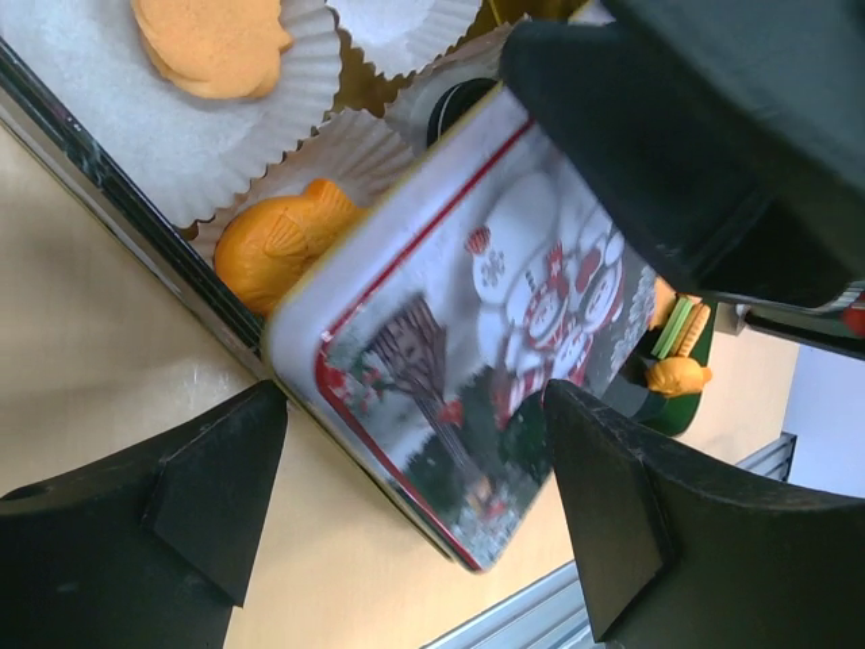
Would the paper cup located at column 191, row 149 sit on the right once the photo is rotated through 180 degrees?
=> yes
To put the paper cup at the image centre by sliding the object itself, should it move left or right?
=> right
